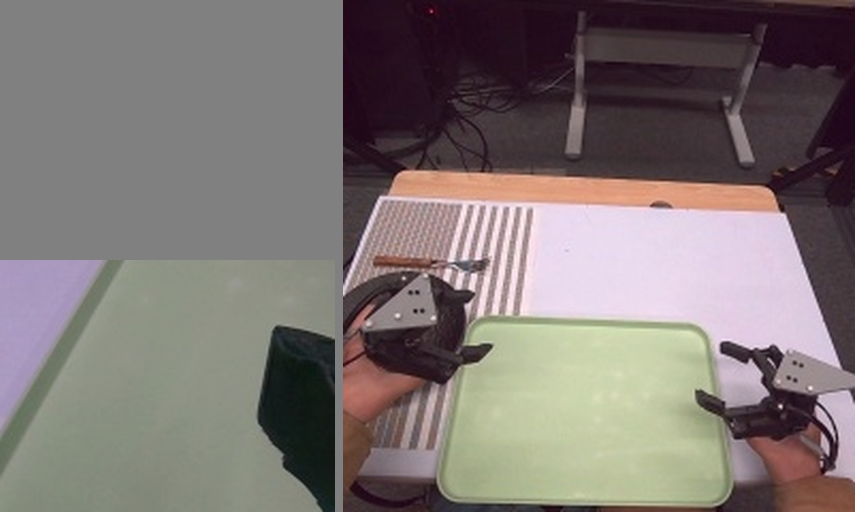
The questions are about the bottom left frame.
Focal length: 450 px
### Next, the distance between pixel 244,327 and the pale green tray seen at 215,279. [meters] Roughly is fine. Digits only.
0.05

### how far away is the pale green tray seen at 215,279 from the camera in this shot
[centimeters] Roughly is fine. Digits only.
32

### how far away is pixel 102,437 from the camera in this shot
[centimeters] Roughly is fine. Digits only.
25

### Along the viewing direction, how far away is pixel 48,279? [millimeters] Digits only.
326

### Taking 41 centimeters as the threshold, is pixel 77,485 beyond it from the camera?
no

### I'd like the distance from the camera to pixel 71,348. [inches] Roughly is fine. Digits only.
11

